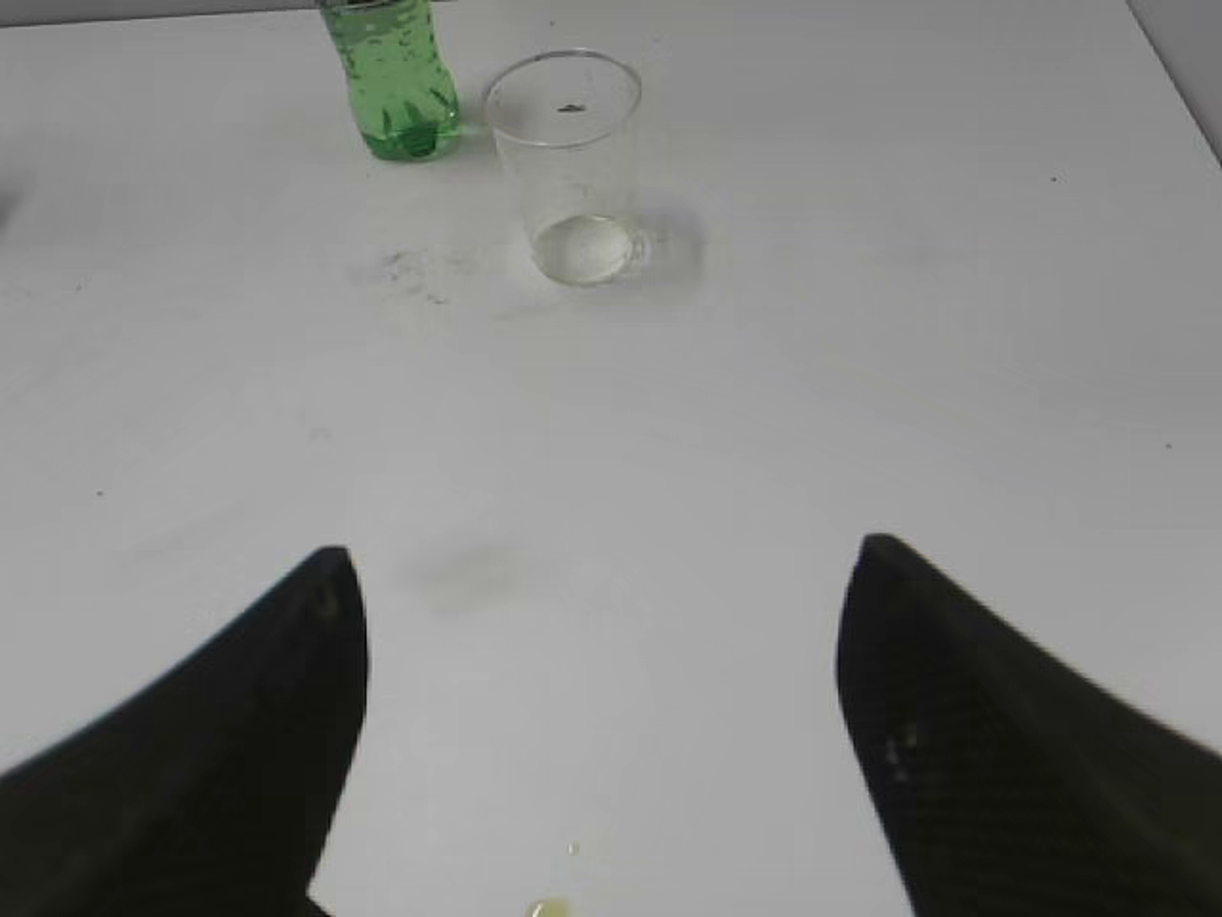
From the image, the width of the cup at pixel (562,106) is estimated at 6.1 cm.
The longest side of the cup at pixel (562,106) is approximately 10.8 cm.
